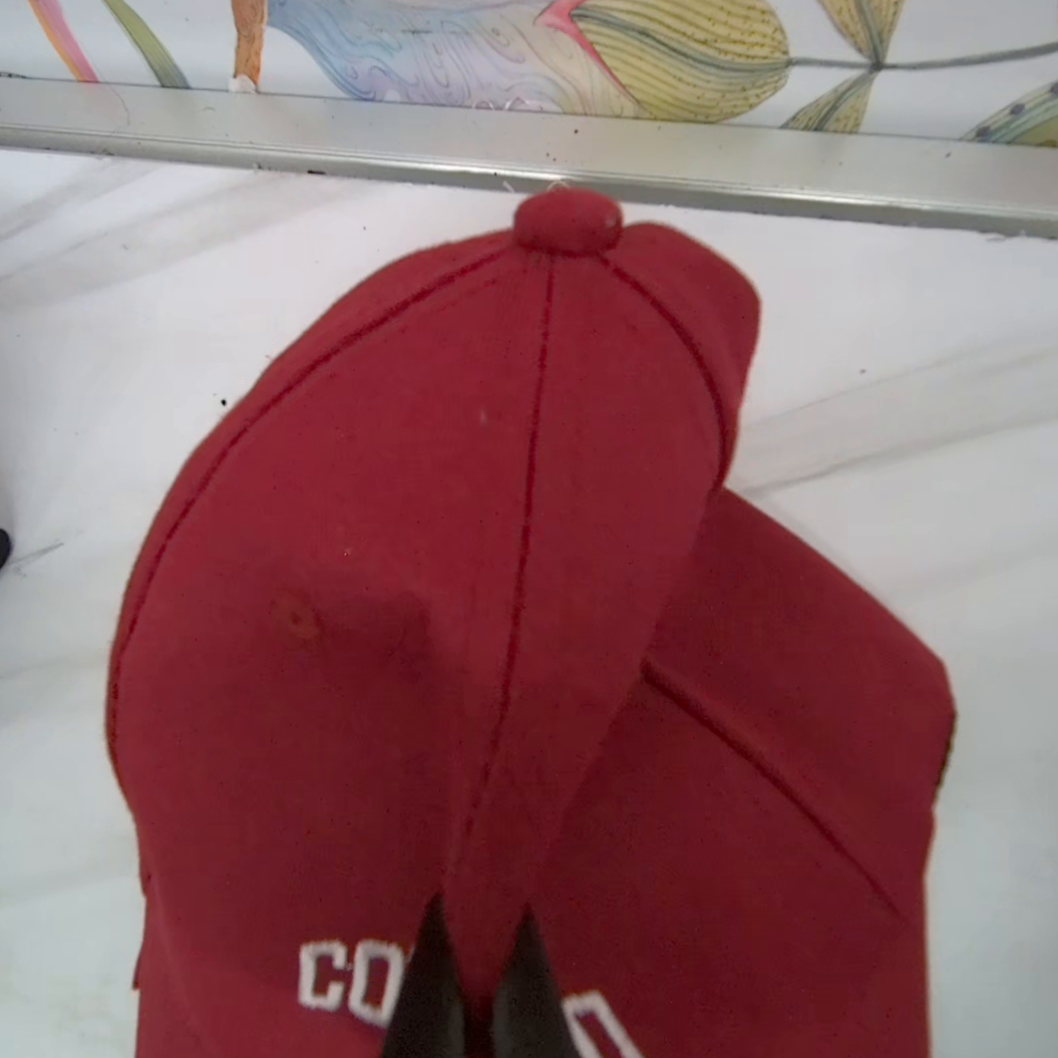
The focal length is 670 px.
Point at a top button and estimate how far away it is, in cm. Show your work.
Pixel: (552, 231)
Edges: (516, 218), (622, 225)
Size in the image = sqrt((622 - 516)**2 + (225 - 218)**2) = 106 px
Actual size ~ 1.5 cm
Distance = focal length * actual size / size in the image = 670 * 1.5 / 106 = 9.5 cm
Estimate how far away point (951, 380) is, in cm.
16.6
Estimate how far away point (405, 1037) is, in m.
0.058
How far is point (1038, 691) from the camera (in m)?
0.147
